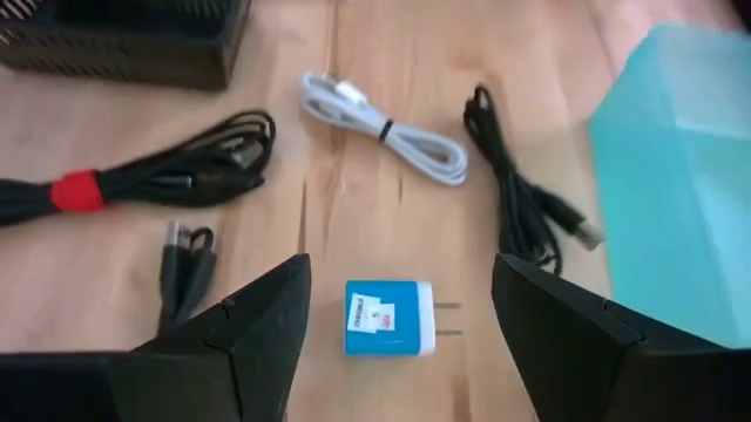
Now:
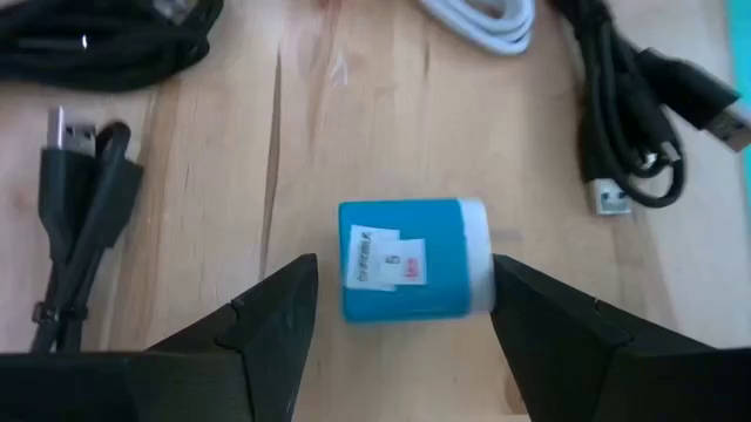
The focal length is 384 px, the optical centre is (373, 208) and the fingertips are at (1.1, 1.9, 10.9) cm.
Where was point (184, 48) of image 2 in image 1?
[247, 181]
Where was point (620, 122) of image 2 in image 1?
[522, 231]
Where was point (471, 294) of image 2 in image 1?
[421, 339]
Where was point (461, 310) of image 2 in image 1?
[416, 348]
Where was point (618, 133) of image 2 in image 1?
[521, 237]
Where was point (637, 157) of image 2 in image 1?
[533, 253]
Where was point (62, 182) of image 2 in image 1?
[174, 266]
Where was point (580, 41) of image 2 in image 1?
[498, 179]
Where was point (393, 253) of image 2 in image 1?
[376, 311]
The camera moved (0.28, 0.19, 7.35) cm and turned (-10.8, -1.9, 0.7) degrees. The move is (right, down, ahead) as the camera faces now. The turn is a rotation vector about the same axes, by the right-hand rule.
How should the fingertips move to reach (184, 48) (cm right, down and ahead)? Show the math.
Match in image 1: (247, 181)
Lens distortion: small
Corrected for the turn = (247, 181) rotated by (10.8, 1.9, -0.7) degrees = (257, 109)
Shift in x = 257 - 184 = 73 px
Pixels from centre = 257 - 373 = -116 px
Depth = (focal length * move right - pixels from centre * move ahead) / shift = (384 * 0.28 - (-116) * 7.35) / 73 = (107.52 - (-852.6)) / 73 = 960.12 / 73 = 13.2 cm
Right of the camera = (x - centre x) * depth / focal length = (184 - 373) * 13.2 / 384 = -6.5 cm
Down from the camera = (y - centre y) * depth / focal length = (48 - 208) * 13.2 / 384 = -5.5 cm
Offset = (right, down, depth) - fingertips = (-6.5, -5.5, 13.2) - (1.1, 1.9, 10.9) = (-7.6, -7.4, 2.3) cm
Would closing now pinch that exact spot? no
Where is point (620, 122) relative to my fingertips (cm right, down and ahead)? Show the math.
Match in image 1: (522, 231)
Lens distortion: small
Corrected for the turn = (522, 231) rotated by (10.8, 1.9, -0.7) degrees = (538, 156)
Shift in x = 538 - 620 = -82 px
Pixels from centre = 538 - 373 = 165 px
Depth = (focal length * move right - pixels from centre * move ahead) / shift = (384 * 0.28 - 165 * 7.35) / (-82) = (107.52 - 1212.75) / (-82) = -1105.23 / (-82) = 13.5 cm
Right of the camera = (x - centre x) * depth / focal length = (620 - 373) * 13.5 / 384 = 8.7 cm
Down from the camera = (y - centre y) * depth / focal length = (122 - 208) * 13.5 / 384 = -3.0 cm
Offset = (right, down, depth) - fingertips = (8.7, -3.0, 13.5) - (1.1, 1.9, 10.9) = (7.6, -4.9, 2.6) cm
Would closing now pinch that exact spot? no
